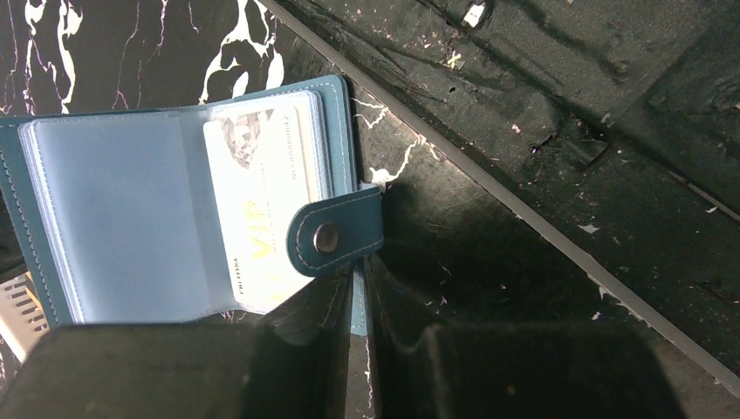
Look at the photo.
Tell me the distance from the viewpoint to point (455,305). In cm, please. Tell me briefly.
The distance from the camera to point (455,305) is 13.8 cm.
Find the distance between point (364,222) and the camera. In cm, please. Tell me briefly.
Along the camera's viewing axis, point (364,222) is 12.6 cm out.
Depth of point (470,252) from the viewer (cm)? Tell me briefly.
The depth of point (470,252) is 13.1 cm.
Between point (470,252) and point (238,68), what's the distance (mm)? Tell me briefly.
Going straight from point (470,252) to point (238,68) covers 125 mm.
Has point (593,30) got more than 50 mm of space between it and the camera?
Yep.
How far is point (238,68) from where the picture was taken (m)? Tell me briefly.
The distance from the camera to point (238,68) is 0.164 m.
